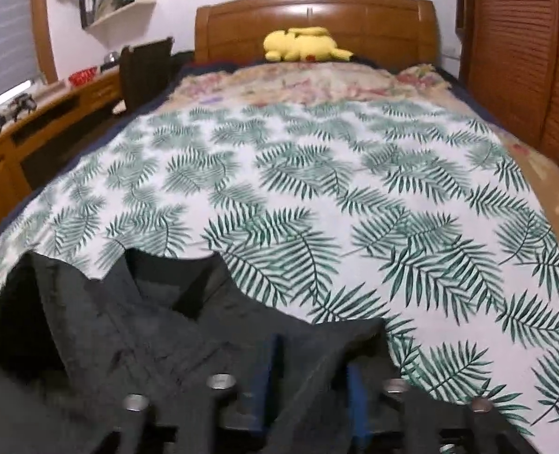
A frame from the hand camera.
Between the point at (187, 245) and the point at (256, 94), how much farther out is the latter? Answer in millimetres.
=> 711
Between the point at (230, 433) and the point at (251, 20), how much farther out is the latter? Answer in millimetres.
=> 1340
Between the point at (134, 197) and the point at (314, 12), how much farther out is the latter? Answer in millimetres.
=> 808
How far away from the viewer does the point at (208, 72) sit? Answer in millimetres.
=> 1428
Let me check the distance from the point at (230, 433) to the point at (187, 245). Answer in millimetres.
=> 332
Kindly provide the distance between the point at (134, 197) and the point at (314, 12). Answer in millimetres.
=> 1490
